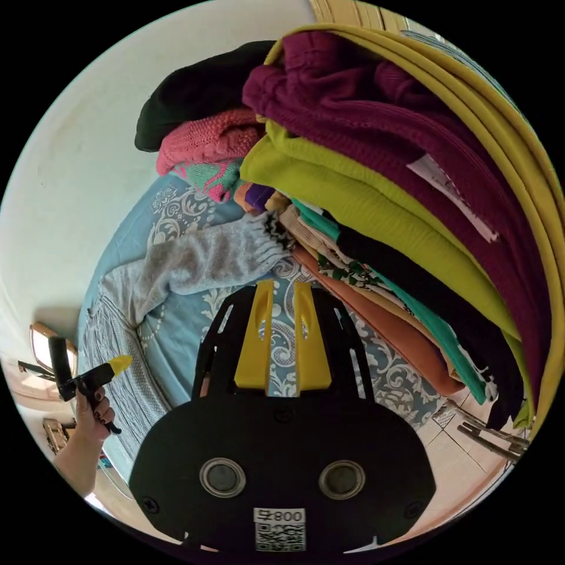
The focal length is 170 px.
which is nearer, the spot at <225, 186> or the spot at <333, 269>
The spot at <333, 269>.
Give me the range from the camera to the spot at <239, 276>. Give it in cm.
44.2 cm.
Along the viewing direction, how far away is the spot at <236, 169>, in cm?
43.4 cm.
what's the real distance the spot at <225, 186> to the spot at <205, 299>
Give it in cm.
36.7 cm.
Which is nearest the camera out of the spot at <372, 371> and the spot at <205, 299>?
The spot at <372, 371>.
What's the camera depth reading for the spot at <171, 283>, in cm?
46.0 cm.
